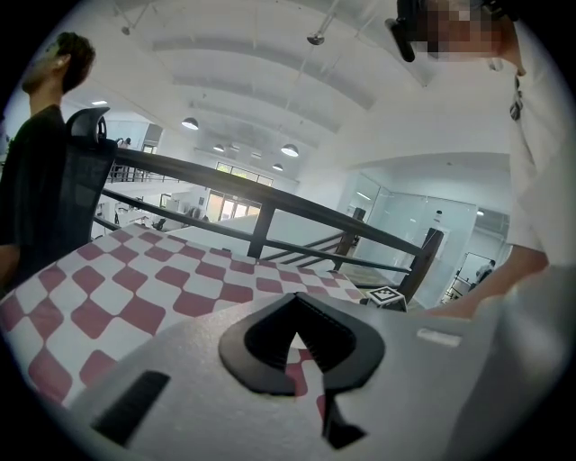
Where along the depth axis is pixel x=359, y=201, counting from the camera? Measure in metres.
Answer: 4.07 m
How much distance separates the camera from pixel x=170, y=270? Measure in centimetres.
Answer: 30 cm
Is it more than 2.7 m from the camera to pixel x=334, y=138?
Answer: yes
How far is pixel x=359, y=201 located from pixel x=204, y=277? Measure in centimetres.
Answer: 458 cm
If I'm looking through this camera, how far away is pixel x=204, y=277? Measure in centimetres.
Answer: 34 cm
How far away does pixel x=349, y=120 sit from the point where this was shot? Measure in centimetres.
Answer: 311 cm
